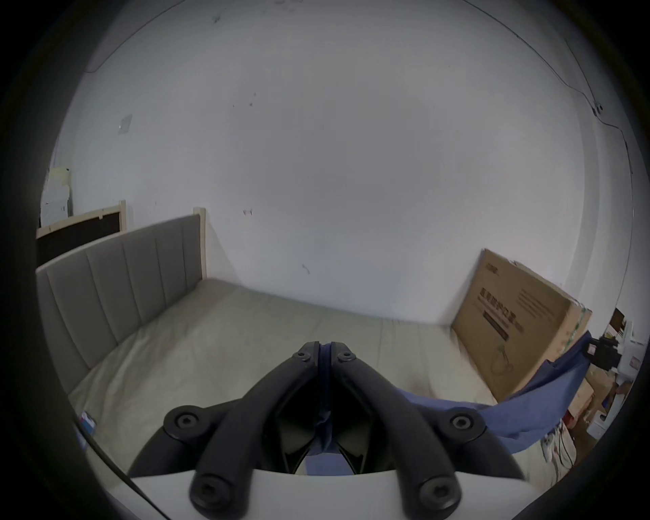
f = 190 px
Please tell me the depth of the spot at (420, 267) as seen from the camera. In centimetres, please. 90.2
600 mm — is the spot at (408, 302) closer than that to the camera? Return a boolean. false
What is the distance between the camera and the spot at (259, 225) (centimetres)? 89.6
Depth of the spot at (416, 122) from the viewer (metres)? 0.670
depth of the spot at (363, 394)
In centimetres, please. 6.1
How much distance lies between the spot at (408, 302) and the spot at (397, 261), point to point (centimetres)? 25.8
